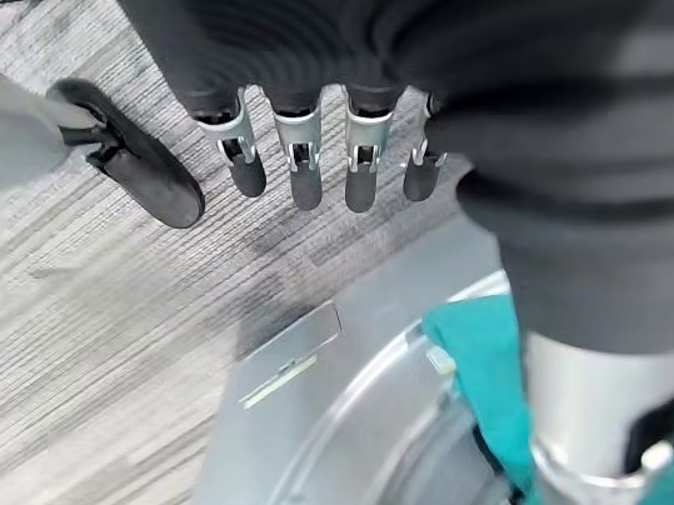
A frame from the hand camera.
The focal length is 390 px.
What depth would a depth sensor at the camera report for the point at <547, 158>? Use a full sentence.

The camera sees the point at <547, 158> at a depth of 5 centimetres.

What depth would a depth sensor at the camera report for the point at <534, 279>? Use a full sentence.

The camera sees the point at <534, 279> at a depth of 7 centimetres.

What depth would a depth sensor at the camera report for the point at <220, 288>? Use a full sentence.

The camera sees the point at <220, 288> at a depth of 54 centimetres.

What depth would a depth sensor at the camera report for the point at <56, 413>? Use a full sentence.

The camera sees the point at <56, 413> at a depth of 59 centimetres.

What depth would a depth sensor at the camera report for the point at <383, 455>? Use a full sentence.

The camera sees the point at <383, 455> at a depth of 23 centimetres.

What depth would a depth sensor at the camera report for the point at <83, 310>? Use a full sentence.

The camera sees the point at <83, 310> at a depth of 54 centimetres.

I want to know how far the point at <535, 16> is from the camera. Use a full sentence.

Measured from the camera, the point at <535, 16> is 4 centimetres away.

